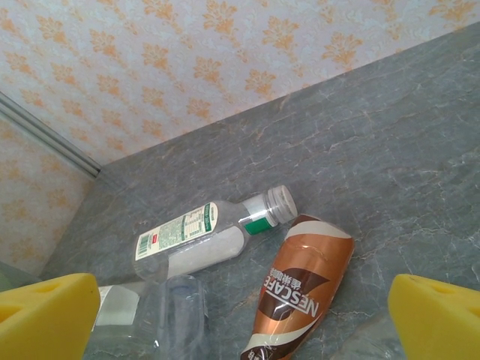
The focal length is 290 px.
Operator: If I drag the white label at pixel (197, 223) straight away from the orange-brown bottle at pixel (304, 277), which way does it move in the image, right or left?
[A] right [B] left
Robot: B
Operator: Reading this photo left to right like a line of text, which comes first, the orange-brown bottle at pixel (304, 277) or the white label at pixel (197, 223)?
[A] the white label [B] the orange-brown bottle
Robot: A
